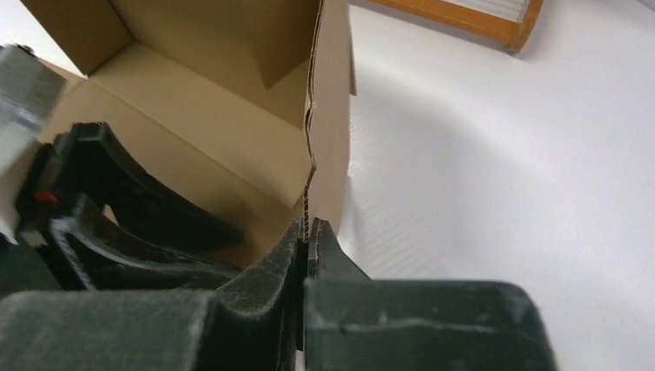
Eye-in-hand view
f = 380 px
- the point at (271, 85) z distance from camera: 294 mm
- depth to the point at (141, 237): 252 mm
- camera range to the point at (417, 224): 282 mm
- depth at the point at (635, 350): 242 mm
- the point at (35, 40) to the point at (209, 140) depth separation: 58 mm
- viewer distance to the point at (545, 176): 295 mm
